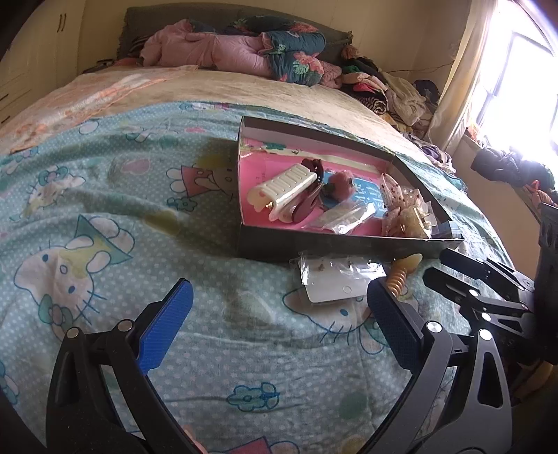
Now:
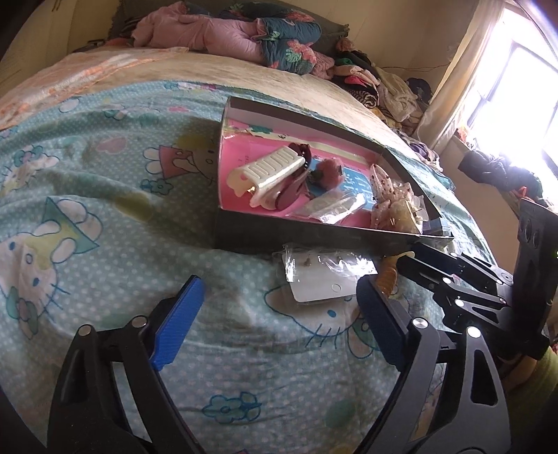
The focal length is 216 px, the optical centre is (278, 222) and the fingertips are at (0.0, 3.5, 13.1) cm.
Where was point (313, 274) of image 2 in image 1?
[326, 277]
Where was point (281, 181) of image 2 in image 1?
[296, 196]
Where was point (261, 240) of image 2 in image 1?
[279, 250]
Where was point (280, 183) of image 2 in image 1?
[295, 198]
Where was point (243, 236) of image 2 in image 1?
[263, 246]
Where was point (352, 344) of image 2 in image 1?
[364, 340]
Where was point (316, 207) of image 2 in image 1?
[329, 219]
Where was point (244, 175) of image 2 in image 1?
[262, 192]
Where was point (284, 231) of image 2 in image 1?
[300, 242]
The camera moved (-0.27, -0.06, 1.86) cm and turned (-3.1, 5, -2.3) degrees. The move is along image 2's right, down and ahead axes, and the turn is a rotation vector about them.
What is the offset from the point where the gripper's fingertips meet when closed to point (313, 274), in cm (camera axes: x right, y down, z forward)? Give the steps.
Match in image 1: (326, 277)
Lens distortion: small
Corrected for the turn = (326, 277) rotated by (3.1, -5, 2.3) degrees = (304, 265)
Parallax in x = 304 - 313 = -9 px, too small to triangulate
Depth by eye ≈ 13.9 cm
Right of the camera ≈ 2.4 cm
Down from the camera ≈ 3.5 cm
Offset = (right, down, depth) - fingertips = (2.4, 3.5, 13.9) - (0.0, 3.5, 13.1) = (2.4, 0.0, 0.8) cm
Would closing now pinch that exact spot? maybe
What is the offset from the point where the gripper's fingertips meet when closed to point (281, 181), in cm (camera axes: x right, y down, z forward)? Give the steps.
Match in image 1: (296, 196)
Lens distortion: small
Corrected for the turn = (296, 196) rotated by (3.1, -5, 2.3) degrees = (278, 185)
Parallax in y = 185 - 181 = 4 px, too small to triangulate
Depth by eye ≈ 16.9 cm
Right of the camera = (x - centre x) * depth / focal length = (281 - 278) * 16.9 / 216 = 0.2 cm
Down from the camera = (y - centre y) * depth / focal length = (181 - 222) * 16.9 / 216 = -3.2 cm
Offset = (right, down, depth) - fingertips = (0.2, -3.2, 16.9) - (0.0, 3.5, 13.1) = (0.2, -6.7, 3.8) cm
Would closing now pinch that exact spot? no
